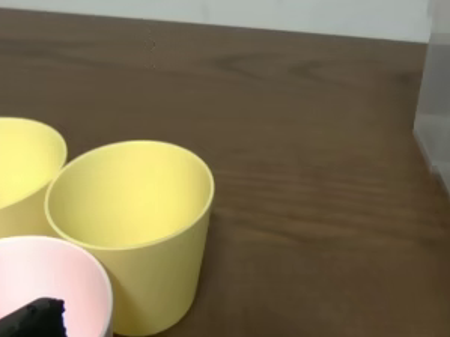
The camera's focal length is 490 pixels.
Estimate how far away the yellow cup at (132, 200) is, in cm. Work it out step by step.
Physical size ≈ 9.5 cm
Edge pixels: (100, 147), (191, 300)
Apparent size = sqrt((191 - 100)^2 + (300 - 147)^2) = 178 px
Distance from the camera = focal length * physical size / apparent size = 490 * 9.5 / 178 = 26.2 cm
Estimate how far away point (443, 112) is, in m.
0.377
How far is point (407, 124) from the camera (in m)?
0.467
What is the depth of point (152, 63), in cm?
50.7
